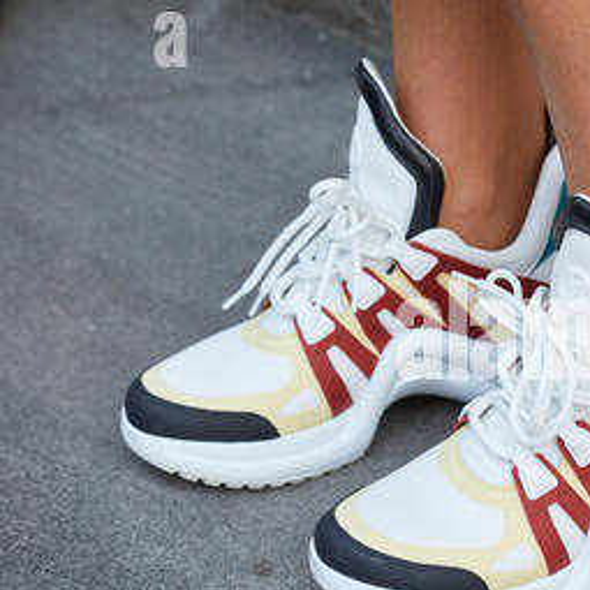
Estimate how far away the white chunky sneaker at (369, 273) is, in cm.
124.5
